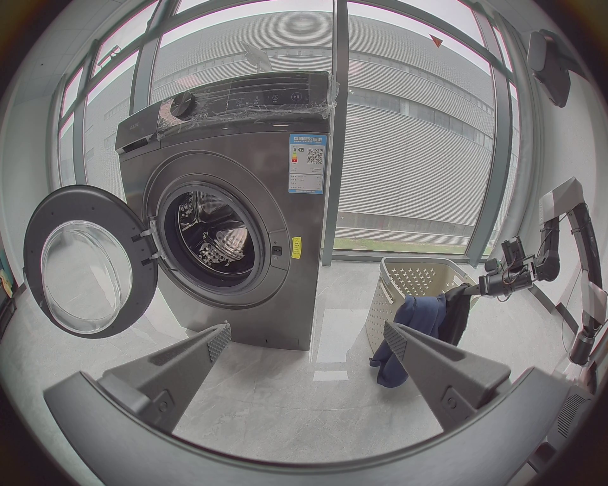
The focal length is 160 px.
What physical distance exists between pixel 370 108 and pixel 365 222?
2.543ft

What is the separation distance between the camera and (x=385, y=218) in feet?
3.751

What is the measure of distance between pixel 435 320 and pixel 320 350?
44.3 centimetres

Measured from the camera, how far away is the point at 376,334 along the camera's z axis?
55.3cm

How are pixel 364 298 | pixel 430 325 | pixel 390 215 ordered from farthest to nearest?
pixel 390 215, pixel 364 298, pixel 430 325

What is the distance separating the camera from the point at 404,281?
0.625 m

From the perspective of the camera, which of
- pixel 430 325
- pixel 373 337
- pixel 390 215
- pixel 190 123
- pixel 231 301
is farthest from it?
pixel 390 215

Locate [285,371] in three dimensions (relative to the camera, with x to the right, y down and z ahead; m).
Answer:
(-0.064, 0.476, 0.503)

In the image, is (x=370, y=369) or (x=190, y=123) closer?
(x=190, y=123)

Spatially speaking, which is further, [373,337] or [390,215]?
[390,215]

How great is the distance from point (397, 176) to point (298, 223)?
1.014 m

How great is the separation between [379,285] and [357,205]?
2.222 feet

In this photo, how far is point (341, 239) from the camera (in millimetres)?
1211

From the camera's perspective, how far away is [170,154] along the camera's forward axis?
0.277 m

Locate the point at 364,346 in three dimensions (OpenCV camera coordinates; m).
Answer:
(0.257, 0.440, 0.597)

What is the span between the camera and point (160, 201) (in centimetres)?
33.7

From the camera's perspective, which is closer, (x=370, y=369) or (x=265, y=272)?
(x=265, y=272)

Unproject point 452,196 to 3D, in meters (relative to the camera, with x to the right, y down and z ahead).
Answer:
(1.217, -0.371, 1.025)

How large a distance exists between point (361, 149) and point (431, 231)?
0.921 meters

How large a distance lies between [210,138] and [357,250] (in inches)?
45.95

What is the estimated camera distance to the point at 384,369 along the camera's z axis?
16.19 inches

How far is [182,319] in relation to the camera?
558 millimetres

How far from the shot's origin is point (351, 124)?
2.802 ft
